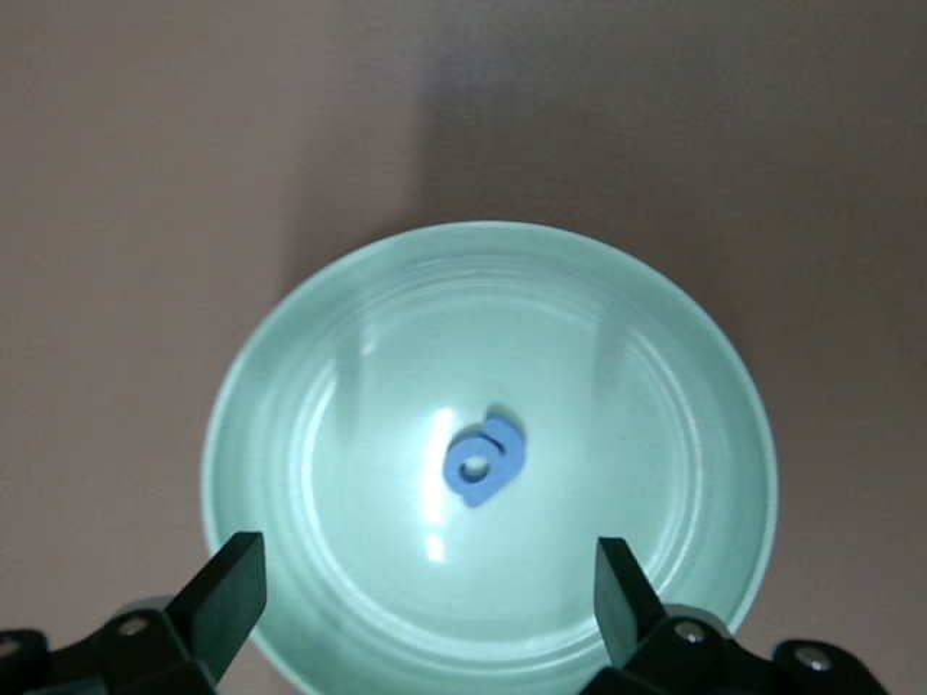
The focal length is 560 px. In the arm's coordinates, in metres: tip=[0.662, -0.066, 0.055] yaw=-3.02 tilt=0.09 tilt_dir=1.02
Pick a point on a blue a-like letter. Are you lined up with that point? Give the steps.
Blue a-like letter: at (484, 464)
Where the gripper would land: (449, 491)
Gap right in the picture ≈ 0.014 m
Gap up in the picture ≈ 0.011 m
Picture right, in the arm's axes = (cos(yaw), sin(yaw)) = (cos(-3.02), sin(-3.02)) = (-0.993, -0.121)
Picture up, in the arm's axes = (-sin(yaw), cos(yaw)) = (0.121, -0.993)
Move = gap right · picture right + gap up · picture up = 0.014 · (-0.993, -0.121) + 0.011 · (0.121, -0.993) = (-0.013, -0.013) m
New position = tip + move = (0.662, -0.066) + (-0.013, -0.013) = (0.649, -0.079) m
Distance to move = √((-0.013)² + (-0.013)²) = 0.018 m
Lined up (within 0.02 m)? 0.018 < 0.02, so yes
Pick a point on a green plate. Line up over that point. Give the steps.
Green plate: at (362, 364)
Where the gripper would land: (449, 491)
Gap right in the picture ≈ -0.030 m
Gap up in the picture ≈ 0.051 m
Picture right, in the arm's axes = (cos(yaw), sin(yaw)) = (cos(-3.02), sin(-3.02)) = (-0.993, -0.121)
Picture up, in the arm's axes = (-sin(yaw), cos(yaw)) = (0.121, -0.993)
Move = gap right · picture right + gap up · picture up = -0.030 · (-0.993, -0.121) + 0.051 · (0.121, -0.993) = (0.036, -0.047) m
New position = tip + move = (0.662, -0.066) + (0.036, -0.047) = (0.698, -0.113) m
Distance to move = √(0.036² + (-0.047)²) = 0.059 m
Lined up before moving (within 0.02 m)? 0.059 ≥ 0.02, so no
